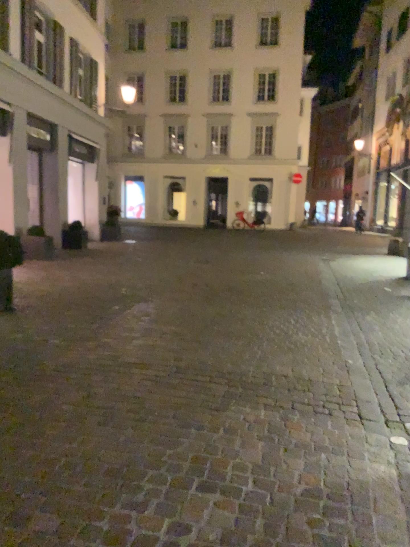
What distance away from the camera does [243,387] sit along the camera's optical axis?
3412 mm

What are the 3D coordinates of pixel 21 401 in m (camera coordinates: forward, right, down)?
(3.08, -1.23, 0.90)

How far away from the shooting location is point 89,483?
221cm

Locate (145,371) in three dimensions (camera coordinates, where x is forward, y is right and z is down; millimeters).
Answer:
(3621, -466, 824)

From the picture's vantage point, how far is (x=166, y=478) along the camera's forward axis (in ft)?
7.40

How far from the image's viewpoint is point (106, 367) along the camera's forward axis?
3693 mm

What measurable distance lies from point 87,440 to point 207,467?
2.36ft

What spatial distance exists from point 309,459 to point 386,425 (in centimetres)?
75

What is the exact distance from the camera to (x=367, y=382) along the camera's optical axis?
143 inches

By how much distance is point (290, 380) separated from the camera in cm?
358

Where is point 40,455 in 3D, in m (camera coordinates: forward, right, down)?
(2.44, -0.87, 1.00)

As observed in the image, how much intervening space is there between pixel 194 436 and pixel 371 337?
9.18ft

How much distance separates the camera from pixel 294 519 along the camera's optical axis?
2.03m

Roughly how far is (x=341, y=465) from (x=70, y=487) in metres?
1.40

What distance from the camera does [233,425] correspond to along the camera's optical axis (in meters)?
2.82

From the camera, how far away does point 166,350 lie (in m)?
4.12
